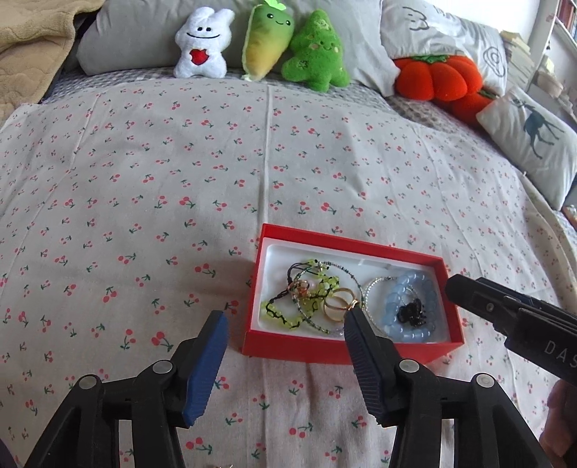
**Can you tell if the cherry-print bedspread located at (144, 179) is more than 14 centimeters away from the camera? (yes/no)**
yes

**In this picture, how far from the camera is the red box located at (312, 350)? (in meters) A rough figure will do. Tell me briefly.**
The z-distance from the camera to the red box located at (312, 350) is 0.17 meters.

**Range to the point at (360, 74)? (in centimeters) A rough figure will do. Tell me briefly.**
In this image, the depth of the point at (360, 74) is roughly 61 centimeters.

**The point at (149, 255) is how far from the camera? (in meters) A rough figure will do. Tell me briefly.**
The point at (149, 255) is at a depth of 0.23 meters.

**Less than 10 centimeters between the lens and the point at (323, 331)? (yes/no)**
no

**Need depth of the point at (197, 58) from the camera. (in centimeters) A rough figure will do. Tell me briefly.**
The camera sees the point at (197, 58) at a depth of 44 centimeters.

